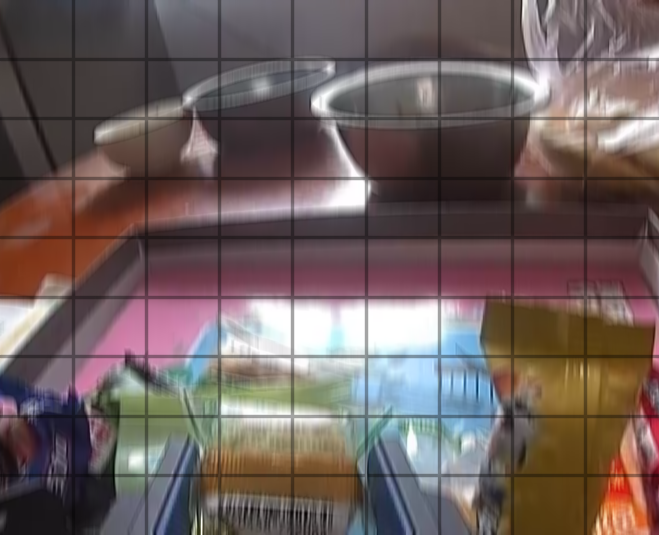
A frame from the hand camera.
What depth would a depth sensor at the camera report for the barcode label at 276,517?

Roughly 9.6 centimetres.

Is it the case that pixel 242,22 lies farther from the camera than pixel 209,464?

Yes.

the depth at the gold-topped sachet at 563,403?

Roughly 9.0 centimetres.

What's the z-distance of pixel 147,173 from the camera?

Roughly 51.4 centimetres.

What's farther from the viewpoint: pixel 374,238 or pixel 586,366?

Pixel 374,238.

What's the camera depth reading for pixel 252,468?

Roughly 10.1 centimetres.

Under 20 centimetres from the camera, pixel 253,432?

Yes.

